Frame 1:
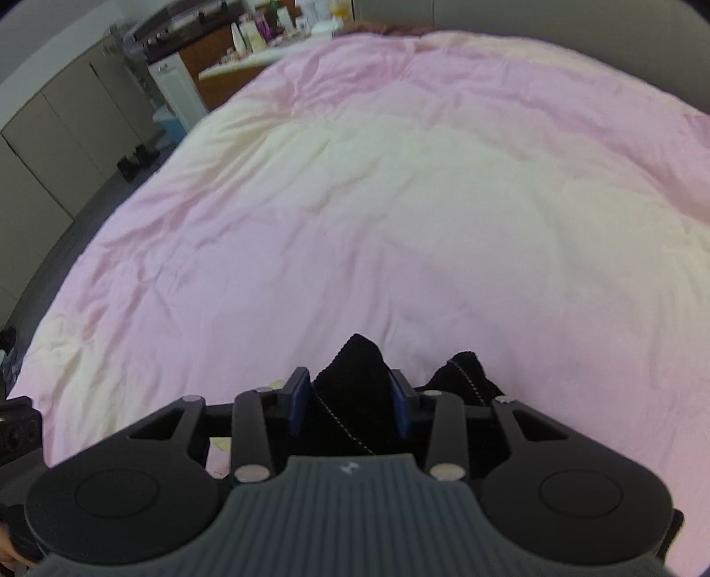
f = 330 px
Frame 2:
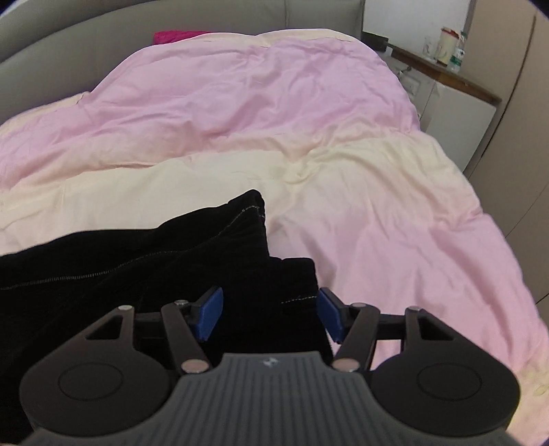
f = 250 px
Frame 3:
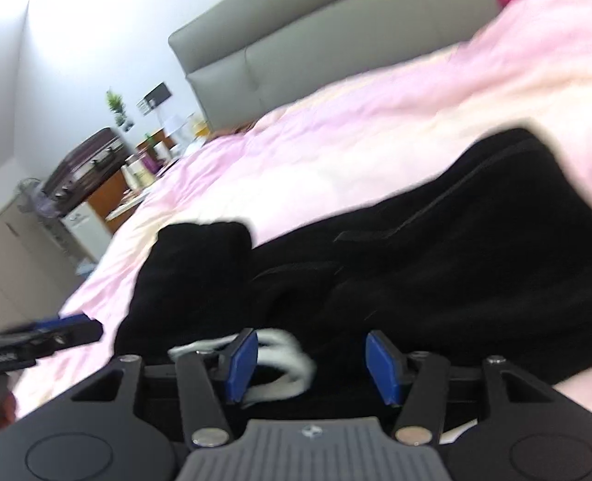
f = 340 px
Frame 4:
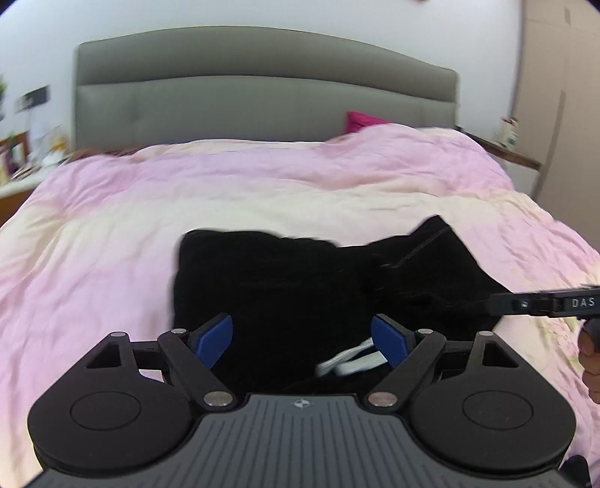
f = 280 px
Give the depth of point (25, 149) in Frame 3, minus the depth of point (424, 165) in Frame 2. 174.6 centimetres
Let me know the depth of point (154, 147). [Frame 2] ~33.5 centimetres
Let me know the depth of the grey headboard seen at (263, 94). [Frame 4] ~95.8 centimetres
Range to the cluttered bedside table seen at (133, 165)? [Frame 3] ~149.3 centimetres
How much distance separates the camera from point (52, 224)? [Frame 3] ~229.6 centimetres
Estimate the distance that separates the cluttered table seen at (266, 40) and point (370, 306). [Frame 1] ~127.8 centimetres
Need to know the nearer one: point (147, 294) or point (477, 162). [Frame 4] point (147, 294)
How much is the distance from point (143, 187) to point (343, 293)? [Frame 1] ~42.4 centimetres
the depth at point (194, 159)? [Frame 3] ~92.1 centimetres
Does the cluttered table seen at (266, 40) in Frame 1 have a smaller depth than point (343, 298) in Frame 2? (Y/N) N
